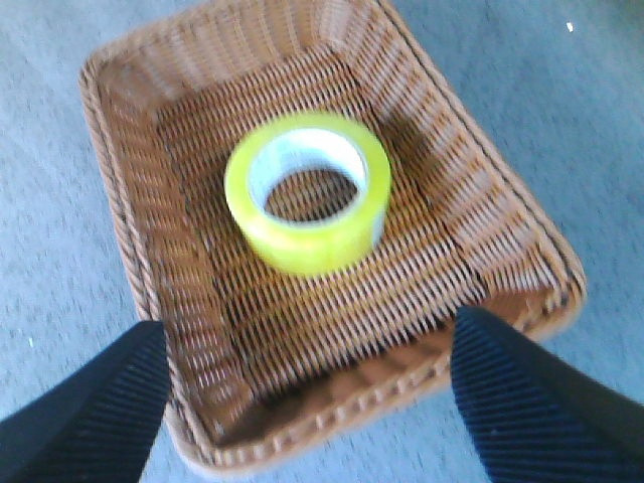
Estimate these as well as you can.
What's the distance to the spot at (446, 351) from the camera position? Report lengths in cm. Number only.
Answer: 26.1
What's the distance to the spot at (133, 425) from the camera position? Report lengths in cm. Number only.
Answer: 9.1
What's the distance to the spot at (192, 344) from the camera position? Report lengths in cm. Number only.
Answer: 29.6
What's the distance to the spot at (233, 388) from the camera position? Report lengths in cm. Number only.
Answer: 30.2
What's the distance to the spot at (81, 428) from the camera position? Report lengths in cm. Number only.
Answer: 7.5
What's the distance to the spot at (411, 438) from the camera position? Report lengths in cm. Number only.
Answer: 30.4
